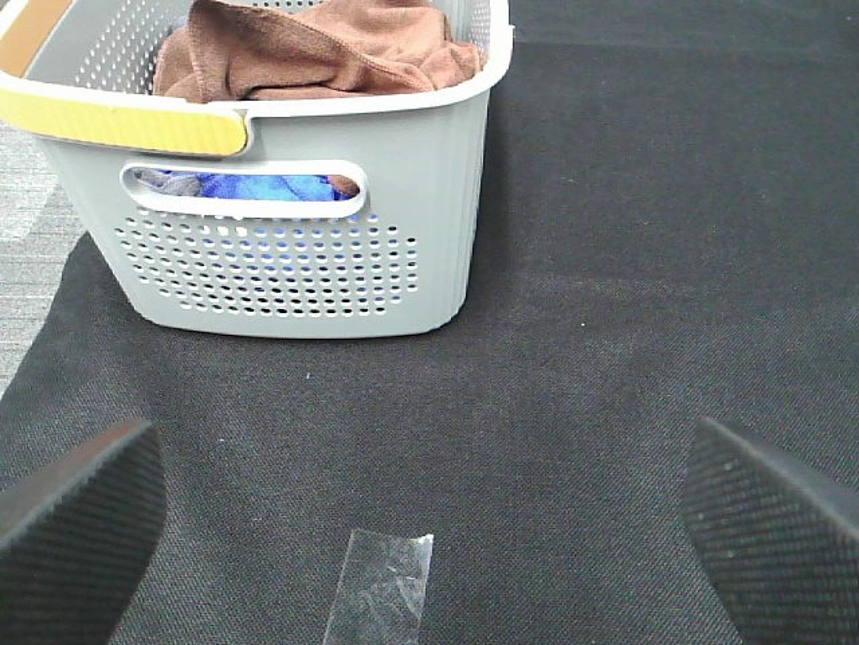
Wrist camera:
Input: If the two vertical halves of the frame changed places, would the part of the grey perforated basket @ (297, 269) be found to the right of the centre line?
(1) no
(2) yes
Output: (2) yes
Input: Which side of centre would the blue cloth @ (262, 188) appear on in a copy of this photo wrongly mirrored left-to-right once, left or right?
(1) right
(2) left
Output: (1) right
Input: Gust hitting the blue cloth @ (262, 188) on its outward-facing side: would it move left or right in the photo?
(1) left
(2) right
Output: (2) right
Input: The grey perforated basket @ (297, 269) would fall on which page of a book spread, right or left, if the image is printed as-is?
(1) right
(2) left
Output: (2) left
